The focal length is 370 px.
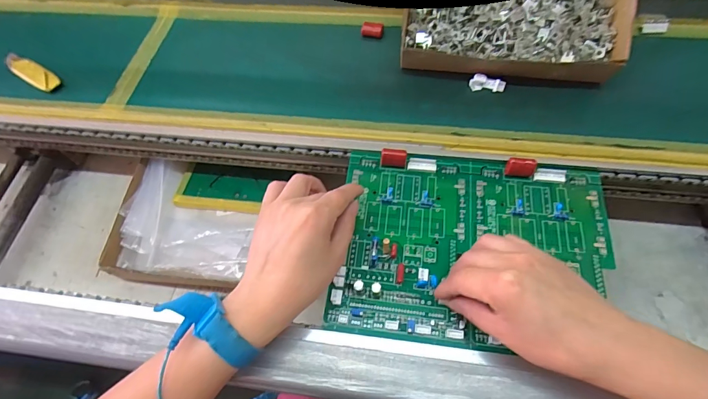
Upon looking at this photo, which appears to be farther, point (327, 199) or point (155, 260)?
point (155, 260)

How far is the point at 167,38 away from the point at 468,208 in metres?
0.403

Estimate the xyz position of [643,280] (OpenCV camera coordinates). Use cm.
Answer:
(31.4, 8.7, 40.5)

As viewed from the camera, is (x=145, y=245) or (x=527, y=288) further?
(x=145, y=245)

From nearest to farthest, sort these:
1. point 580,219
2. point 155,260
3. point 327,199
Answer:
point 327,199 < point 580,219 < point 155,260

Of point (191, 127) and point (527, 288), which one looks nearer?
point (527, 288)

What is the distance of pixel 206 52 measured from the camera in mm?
435

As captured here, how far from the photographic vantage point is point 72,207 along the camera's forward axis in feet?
1.585

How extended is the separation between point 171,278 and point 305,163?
0.606ft

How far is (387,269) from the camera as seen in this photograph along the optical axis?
32.8cm

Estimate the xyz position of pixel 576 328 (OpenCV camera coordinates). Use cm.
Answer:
(13.2, 7.7, 22.2)

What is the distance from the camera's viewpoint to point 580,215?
1.114 ft

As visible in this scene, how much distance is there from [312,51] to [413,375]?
0.363 meters

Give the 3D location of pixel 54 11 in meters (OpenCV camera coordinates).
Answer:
(-0.391, -0.244, 0.488)

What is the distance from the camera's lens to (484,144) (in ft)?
1.210

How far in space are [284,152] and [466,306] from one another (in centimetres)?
23.4

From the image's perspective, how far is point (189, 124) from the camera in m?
0.384

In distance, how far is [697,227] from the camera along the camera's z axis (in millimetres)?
428

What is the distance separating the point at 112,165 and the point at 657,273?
0.681 m

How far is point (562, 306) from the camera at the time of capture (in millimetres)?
227

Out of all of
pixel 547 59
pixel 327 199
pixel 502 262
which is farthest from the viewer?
pixel 547 59

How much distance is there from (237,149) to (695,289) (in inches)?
19.96

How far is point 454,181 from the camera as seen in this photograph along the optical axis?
36.3 centimetres
